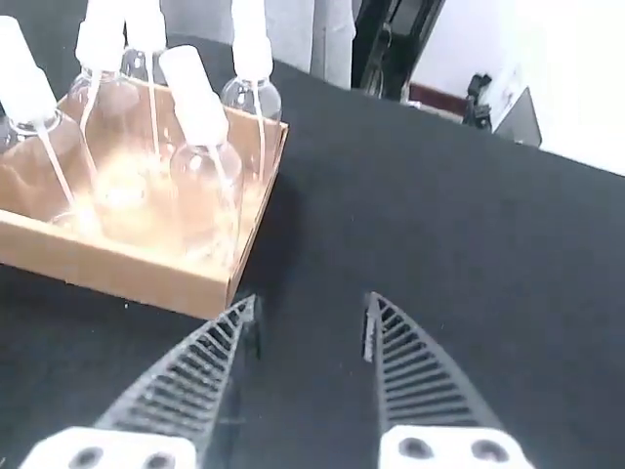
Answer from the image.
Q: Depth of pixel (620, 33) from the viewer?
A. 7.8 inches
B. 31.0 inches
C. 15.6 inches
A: B
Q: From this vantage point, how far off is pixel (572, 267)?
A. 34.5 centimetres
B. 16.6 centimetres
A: A
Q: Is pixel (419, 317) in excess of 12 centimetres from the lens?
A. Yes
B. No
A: A
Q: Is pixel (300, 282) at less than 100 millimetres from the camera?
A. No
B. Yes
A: A
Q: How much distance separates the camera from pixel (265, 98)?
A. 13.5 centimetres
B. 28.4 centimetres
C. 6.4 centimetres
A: B
